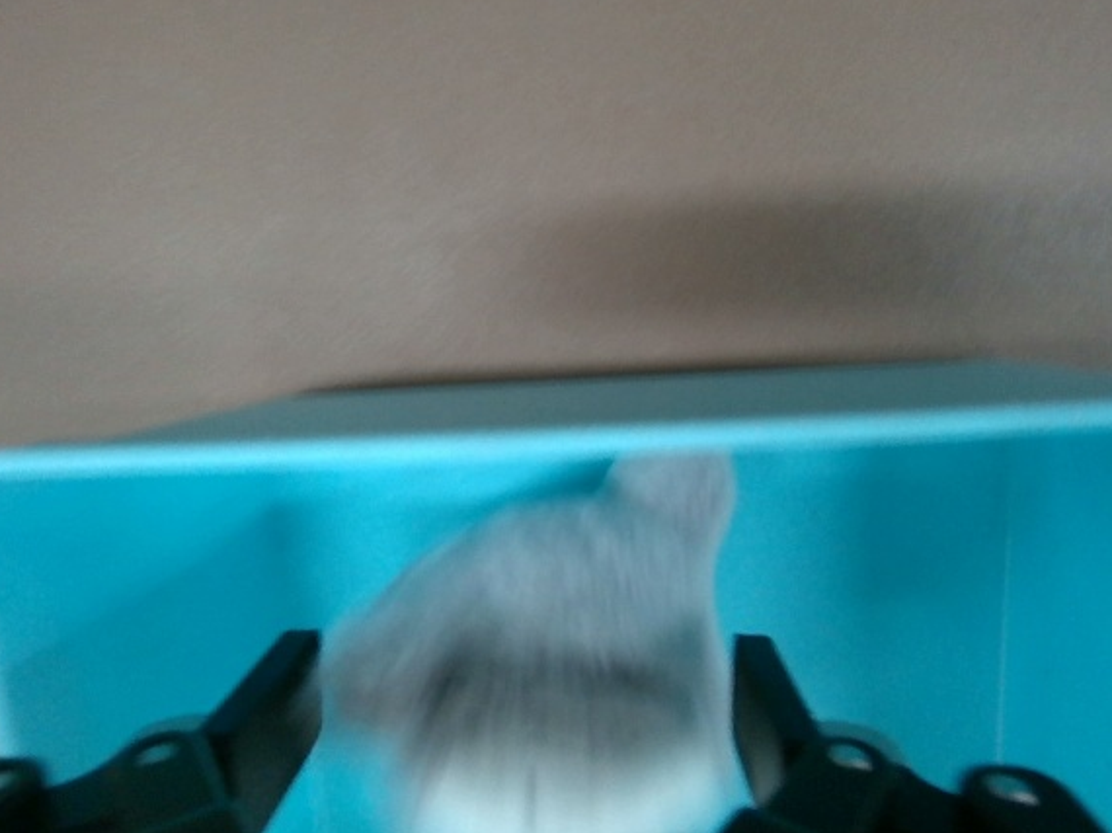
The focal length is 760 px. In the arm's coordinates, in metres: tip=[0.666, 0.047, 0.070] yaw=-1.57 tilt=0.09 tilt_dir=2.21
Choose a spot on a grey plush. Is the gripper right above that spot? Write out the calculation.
Grey plush: pixel (541, 672)
Where the gripper would land: (526, 682)
Error right in the picture ≈ 0.004 m
Error up in the picture ≈ 0.005 m
Picture right, in the arm's axes = (cos(yaw), sin(yaw)) = (cos(-1.57), sin(-1.57)) = (0.001, -1.000)
Picture up, in the arm's axes = (-sin(yaw), cos(yaw)) = (1.000, 0.001)
Move = error right * picture right + error up * picture up = 0.004 * (0.001, -1.000) + 0.005 * (1.000, 0.001) = (0.005, -0.004) m
Goal = tip + move = (0.666, 0.047) + (0.005, -0.004) = (0.671, 0.043) m
Length of the move = sqrt(0.005^2 + (-0.004)^2) = 0.006 m
Lined up (within 0.02 m)? 0.006 < 0.02, so yes
